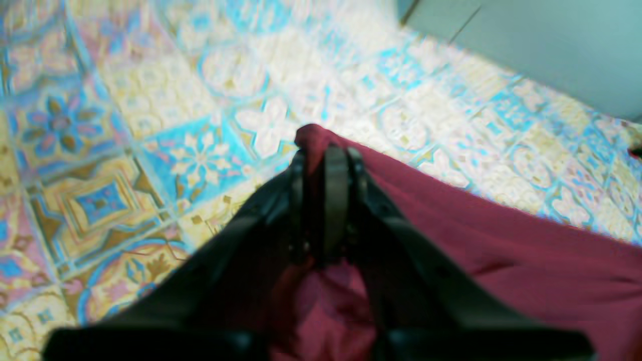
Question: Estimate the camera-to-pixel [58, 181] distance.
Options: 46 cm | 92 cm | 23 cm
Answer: 23 cm

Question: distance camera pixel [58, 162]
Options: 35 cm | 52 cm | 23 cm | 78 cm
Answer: 23 cm

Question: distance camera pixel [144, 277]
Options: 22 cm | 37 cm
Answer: 22 cm

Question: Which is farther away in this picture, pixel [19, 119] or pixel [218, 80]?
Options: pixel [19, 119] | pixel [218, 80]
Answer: pixel [218, 80]

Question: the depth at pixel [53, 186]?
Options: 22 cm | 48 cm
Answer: 22 cm

